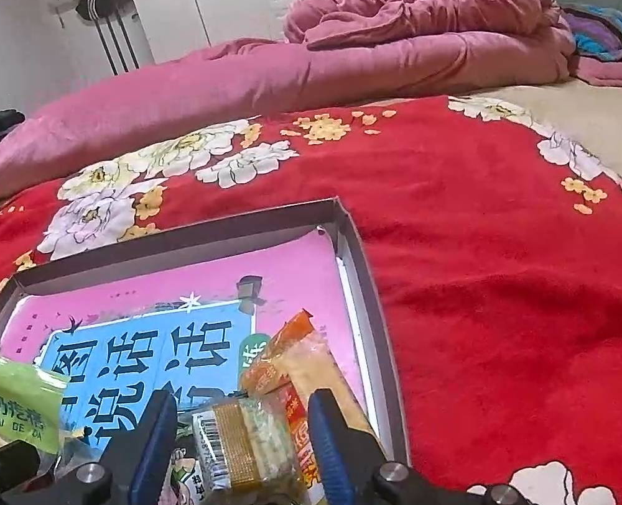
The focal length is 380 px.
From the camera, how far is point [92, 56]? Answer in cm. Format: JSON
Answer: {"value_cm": 261.1}
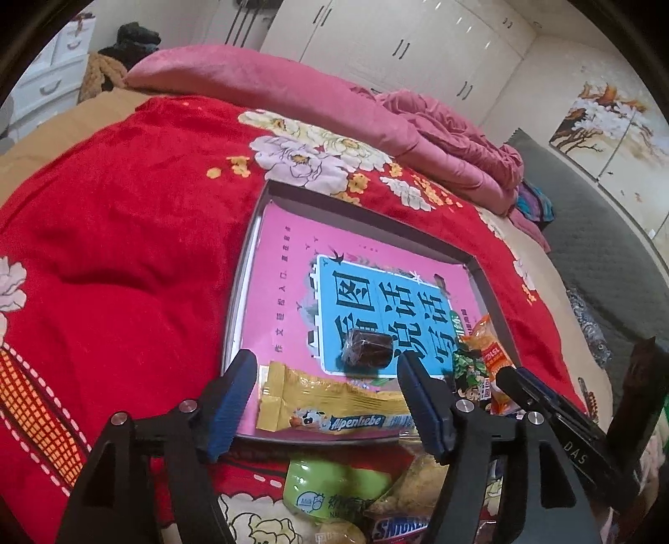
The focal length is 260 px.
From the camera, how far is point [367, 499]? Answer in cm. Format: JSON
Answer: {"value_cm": 12.1}
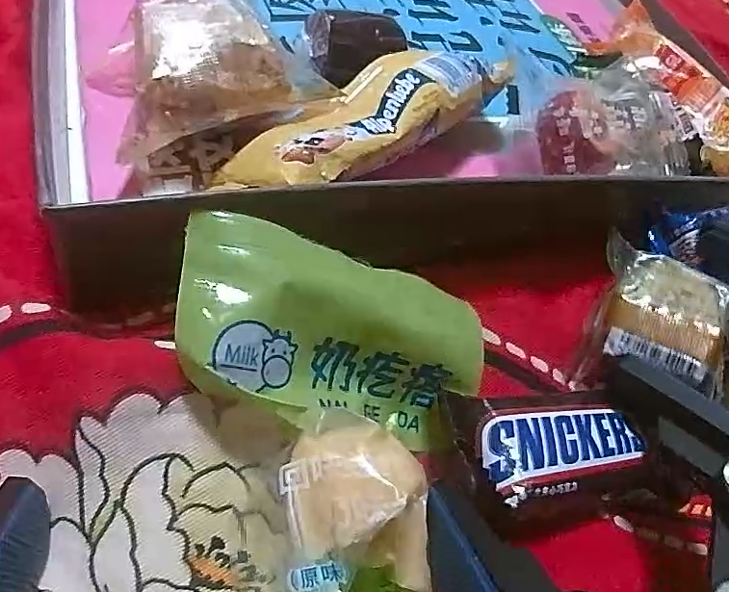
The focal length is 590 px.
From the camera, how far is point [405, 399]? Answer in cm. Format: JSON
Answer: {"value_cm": 13.3}
